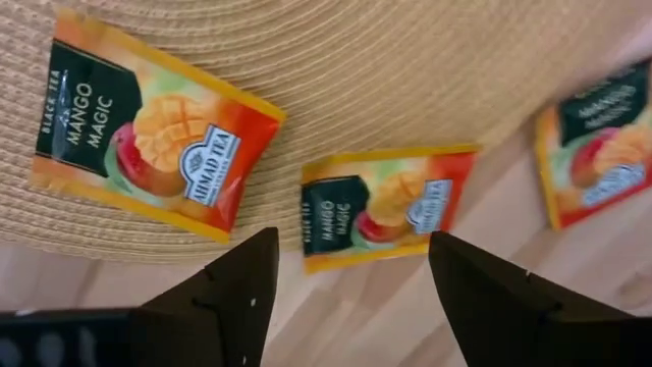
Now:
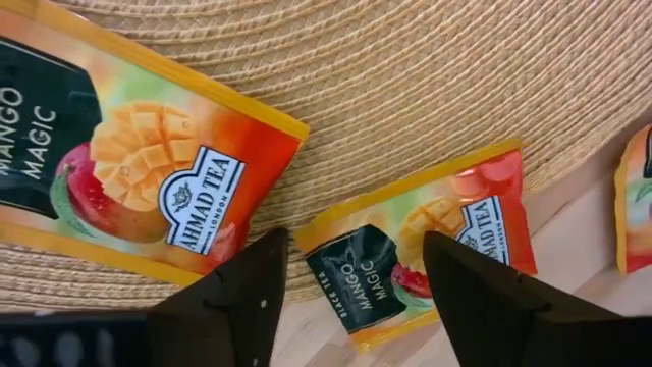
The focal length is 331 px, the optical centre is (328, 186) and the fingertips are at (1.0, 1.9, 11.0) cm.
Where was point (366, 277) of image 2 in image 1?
[338, 215]
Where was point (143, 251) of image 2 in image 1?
[166, 203]
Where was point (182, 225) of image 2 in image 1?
[195, 183]
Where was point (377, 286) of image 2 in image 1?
[343, 224]
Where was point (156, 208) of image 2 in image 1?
[177, 170]
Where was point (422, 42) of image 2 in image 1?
[366, 51]
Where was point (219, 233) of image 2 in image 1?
[222, 190]
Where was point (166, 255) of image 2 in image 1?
[183, 207]
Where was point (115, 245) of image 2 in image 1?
[146, 198]
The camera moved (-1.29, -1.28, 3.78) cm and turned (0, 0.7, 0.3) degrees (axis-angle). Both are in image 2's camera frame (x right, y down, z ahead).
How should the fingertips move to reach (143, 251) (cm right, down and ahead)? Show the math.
Match in image 1: (166, 203)
Lens distortion: small
Corrected for the turn = (166, 203) rotated by (0, -0.7, -0.3) degrees = (161, 204)
Disparity in y = 204 − 251 = -47 px
Pixels from centre = 204 − 186 = 18 px
Depth = (focal length × move down − pixels from centre × move ahead) ÷ disparity = (331 × (-1.28) − 18 × 3.78) ÷ (-47) = (-423.68 − 68.04) ÷ (-47) = -491.72 ÷ (-47) = 10.5 cm
Right of the camera = (x − centre x) × depth ÷ focal length = (143 − 328) × 10.5 ÷ 331 = -5.9 cm
Down from the camera = (y − centre y) × depth ÷ focal length = (251 − 186) × 10.5 ÷ 331 = 2.1 cm
Offset = (right, down, depth) − fingertips = (-5.9, 2.1, 10.5) − (1.0, 1.9, 11.0) = (-6.9, 0.2, -0.5) cm
Is that point where the fingertips would close? no
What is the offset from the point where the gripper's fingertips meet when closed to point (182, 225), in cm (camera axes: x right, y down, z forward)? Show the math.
Match in image 1: (195, 183)
Lens distortion: small
Corrected for the turn = (195, 183) rotated by (0, -0.7, -0.3) degrees = (190, 184)
Disparity in y = 184 − 225 = -41 px
Pixels from centre = 184 − 186 = -2 px
Depth = (focal length × move down − pixels from centre × move ahead) ÷ disparity = (331 × (-1.28) − (-2) × 3.78) ÷ (-41) = (-423.68 − (-7.56)) ÷ (-41) = -416.12 ÷ (-41) = 10.1 cm
Right of the camera = (x − centre x) × depth ÷ focal length = (182 − 328) × 10.1 ÷ 331 = -4.5 cm
Down from the camera = (y − centre y) × depth ÷ focal length = (225 − 186) × 10.1 ÷ 331 = 1.2 cm
Offset = (right, down, depth) − fingertips = (-4.5, 1.2, 10.1) − (1.0, 1.9, 11.0) = (-5.5, -0.7, -0.9) cm
Is that point where the fingertips would close? no
